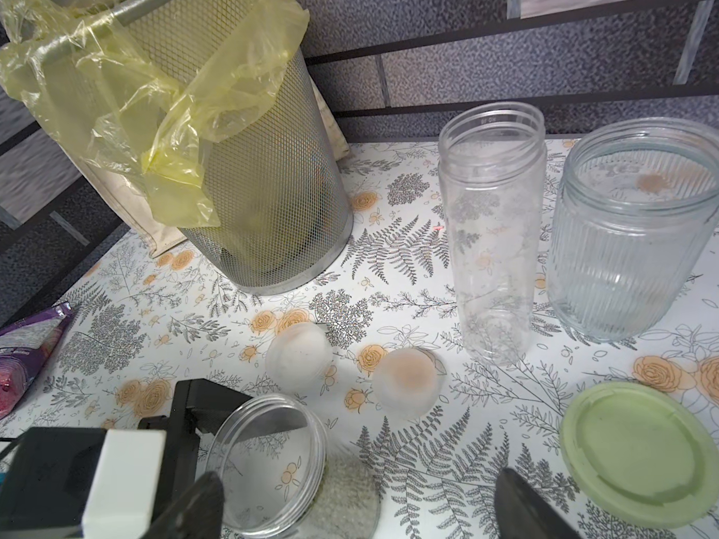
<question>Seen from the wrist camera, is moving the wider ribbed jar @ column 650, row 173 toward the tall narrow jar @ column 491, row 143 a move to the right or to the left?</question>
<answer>Left.</answer>
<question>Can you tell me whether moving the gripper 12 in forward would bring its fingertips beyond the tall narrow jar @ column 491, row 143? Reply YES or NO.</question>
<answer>YES.</answer>
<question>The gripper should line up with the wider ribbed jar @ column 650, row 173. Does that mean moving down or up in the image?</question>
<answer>Up.</answer>
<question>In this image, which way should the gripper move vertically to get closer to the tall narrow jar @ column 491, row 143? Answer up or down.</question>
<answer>Up.</answer>
